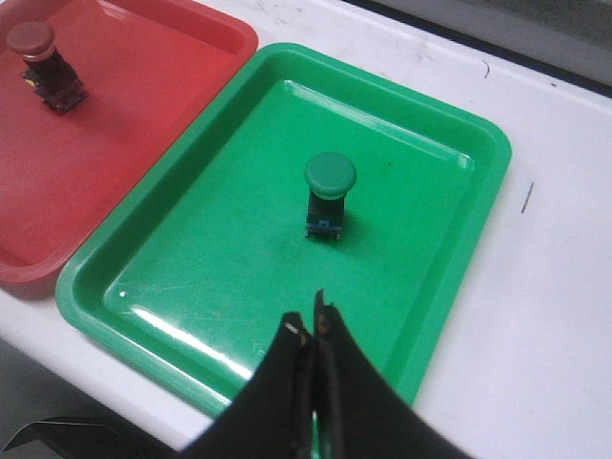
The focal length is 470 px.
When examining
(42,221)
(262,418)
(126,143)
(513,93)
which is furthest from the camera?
(513,93)

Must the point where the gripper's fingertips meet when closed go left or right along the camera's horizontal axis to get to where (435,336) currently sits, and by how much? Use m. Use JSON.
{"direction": "right", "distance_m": 0.090}

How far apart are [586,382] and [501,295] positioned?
82 mm

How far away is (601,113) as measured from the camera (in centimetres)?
48.6

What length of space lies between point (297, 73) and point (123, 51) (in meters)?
0.185

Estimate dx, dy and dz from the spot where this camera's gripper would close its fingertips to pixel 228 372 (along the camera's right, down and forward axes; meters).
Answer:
(-0.057, 0.078, 0.222)

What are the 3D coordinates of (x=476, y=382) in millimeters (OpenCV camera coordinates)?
(126, 119, 343)

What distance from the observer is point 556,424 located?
1.089 ft

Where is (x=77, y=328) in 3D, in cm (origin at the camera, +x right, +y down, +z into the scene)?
(-15.4, 7.5, 32.5)

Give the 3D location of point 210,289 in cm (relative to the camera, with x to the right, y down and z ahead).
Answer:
(-7.2, 5.6, 36.9)

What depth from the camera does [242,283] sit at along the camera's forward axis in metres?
0.373

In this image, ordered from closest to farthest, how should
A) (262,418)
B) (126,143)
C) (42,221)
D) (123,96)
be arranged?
(262,418)
(42,221)
(126,143)
(123,96)

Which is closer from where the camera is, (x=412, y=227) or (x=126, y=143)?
(x=412, y=227)

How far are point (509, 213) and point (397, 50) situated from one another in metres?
0.224

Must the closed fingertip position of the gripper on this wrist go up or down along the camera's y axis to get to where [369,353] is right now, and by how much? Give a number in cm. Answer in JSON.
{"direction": "down", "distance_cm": 6.8}

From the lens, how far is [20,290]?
35.9cm

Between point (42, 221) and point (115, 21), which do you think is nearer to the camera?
point (42, 221)

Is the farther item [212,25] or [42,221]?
[212,25]

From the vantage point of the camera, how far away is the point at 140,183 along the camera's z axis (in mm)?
382

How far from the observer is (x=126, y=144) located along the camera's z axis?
43.5 centimetres

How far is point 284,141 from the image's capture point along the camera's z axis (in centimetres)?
44.7

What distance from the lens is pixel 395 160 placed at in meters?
0.442

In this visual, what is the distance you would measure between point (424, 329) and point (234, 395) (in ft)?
0.453

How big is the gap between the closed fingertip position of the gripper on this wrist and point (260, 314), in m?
0.251

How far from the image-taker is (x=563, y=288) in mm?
385

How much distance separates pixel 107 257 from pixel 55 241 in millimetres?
56

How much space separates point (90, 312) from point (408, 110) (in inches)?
12.68
